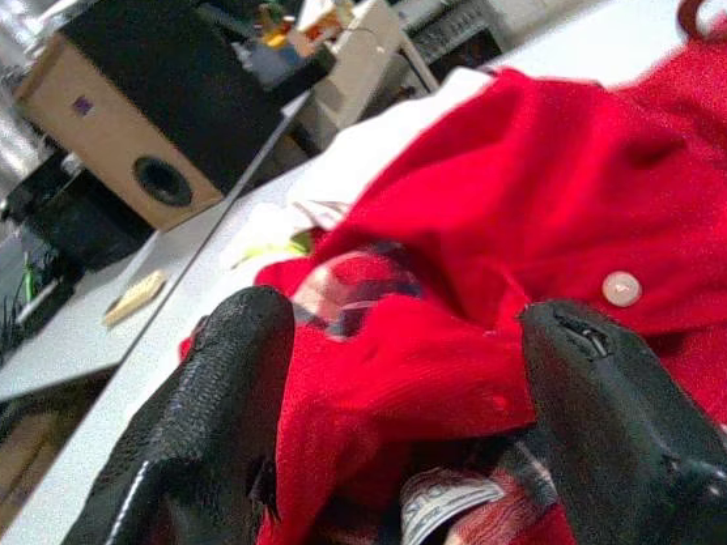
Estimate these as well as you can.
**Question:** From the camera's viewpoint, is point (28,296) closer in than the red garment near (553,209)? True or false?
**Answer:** false

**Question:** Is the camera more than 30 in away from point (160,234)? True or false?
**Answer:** true

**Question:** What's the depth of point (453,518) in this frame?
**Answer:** Depth: 15.0 cm.

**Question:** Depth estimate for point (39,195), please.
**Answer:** Roughly 103.4 cm from the viewpoint.

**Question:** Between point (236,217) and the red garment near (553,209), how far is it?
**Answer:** ~66.6 cm

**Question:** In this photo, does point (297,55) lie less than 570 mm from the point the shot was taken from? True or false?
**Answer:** false

